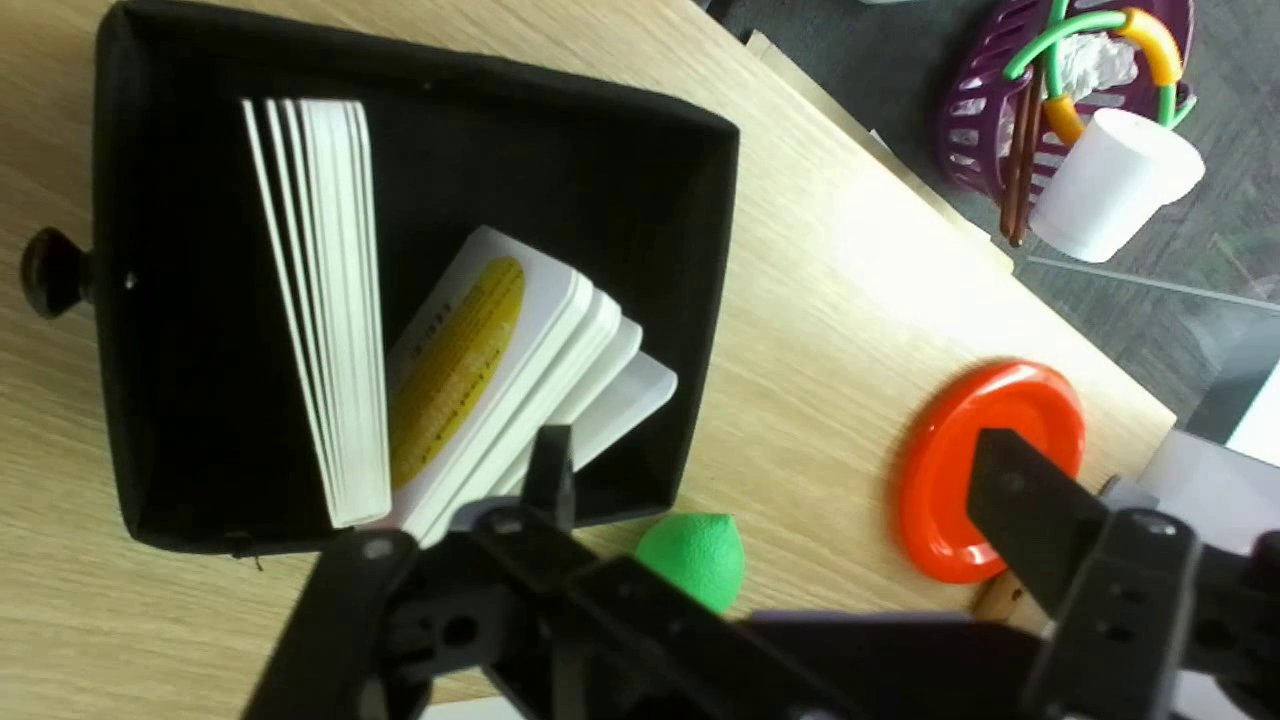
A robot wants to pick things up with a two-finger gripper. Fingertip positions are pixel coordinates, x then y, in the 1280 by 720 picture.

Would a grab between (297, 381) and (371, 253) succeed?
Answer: No

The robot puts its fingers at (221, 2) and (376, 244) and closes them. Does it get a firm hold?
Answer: No

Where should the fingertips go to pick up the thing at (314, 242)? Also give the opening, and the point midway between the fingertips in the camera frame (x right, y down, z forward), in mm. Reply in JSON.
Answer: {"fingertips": [[241, 307], [418, 289]], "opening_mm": 40, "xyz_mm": [-75, -16, 181]}

